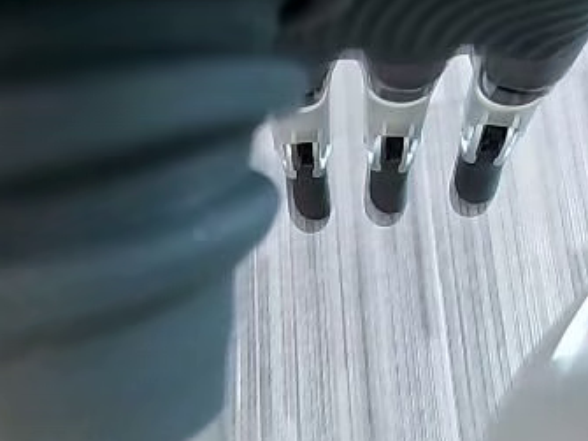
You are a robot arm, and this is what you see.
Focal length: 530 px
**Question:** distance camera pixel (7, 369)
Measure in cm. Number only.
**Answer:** 8.0

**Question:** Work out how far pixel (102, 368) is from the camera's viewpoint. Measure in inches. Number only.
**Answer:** 3.3

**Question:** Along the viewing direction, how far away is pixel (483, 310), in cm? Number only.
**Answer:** 52.6

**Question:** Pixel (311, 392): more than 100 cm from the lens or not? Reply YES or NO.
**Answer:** NO

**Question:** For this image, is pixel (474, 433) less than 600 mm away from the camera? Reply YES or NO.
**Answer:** YES

